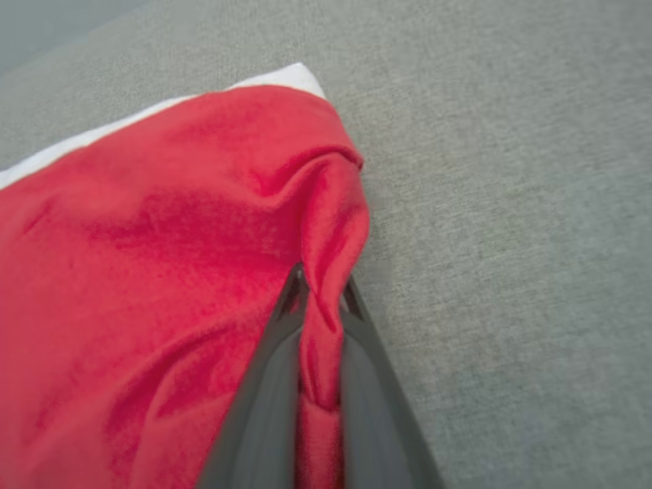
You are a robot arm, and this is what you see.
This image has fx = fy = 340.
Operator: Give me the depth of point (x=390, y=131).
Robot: Approximately 144 mm
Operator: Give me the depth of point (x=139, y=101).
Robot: Approximately 186 mm
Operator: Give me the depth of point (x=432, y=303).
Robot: Approximately 117 mm
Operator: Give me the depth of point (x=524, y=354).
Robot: Approximately 107 mm
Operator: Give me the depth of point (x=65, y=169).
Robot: Approximately 116 mm
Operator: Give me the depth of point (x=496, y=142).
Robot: Approximately 134 mm
